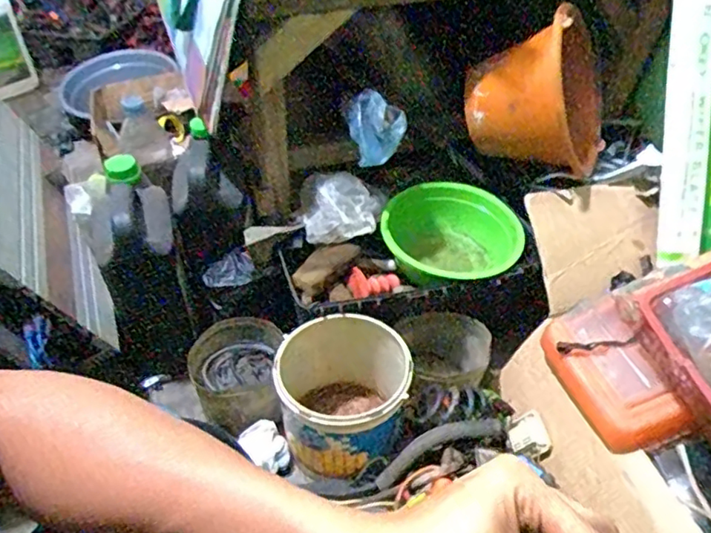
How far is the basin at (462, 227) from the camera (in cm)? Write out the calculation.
Edge pixels: (380, 231), (525, 232)
True size ≈ 24.4 cm
Apparent size = sqrt((525 - 380)^2 + (232 - 231)^2) = 145 px
Focal length ≈ 580 px
Depth = focal length * true size / apparent size = 580 * 24.4 / 145 = 97.6 cm
